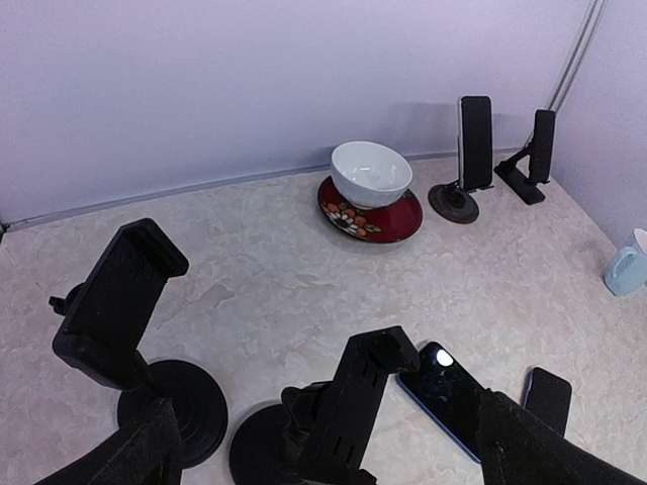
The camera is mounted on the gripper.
Query: camera to the phone @ (450, 393) distance pls
Spell it out.
Result: Thirty-five centimetres
Query: Need to know how much deeper the spot at pixel (575, 276) is than the spot at pixel (356, 426). Spell it out.
Result: Thirty-eight centimetres
Query: Not the pixel distance, the real one: how far is the spot at pixel (606, 406) from the phone @ (450, 393)? Spell it out.
Result: Twenty-six centimetres
Query: Which is closer: the spot at pixel (65, 62), the spot at pixel (389, 52)?
Result: The spot at pixel (65, 62)
Query: Distance of the spot at pixel (606, 406) from camera < 14 centimetres? Reply YES or NO.
Result: NO
Query: Distance from camera to the spot at pixel (514, 191): does it exceed 110 centimetres? Reply YES or NO.
Result: NO
